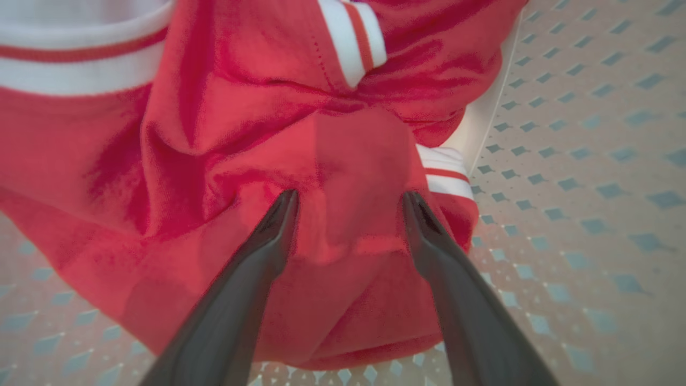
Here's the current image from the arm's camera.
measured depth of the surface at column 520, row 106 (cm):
15
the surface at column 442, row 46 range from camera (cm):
11
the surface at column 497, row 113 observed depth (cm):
16
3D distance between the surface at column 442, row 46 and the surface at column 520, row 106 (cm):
7
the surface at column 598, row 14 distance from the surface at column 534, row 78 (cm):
4
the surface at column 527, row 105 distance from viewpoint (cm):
14
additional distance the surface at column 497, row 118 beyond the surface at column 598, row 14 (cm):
5
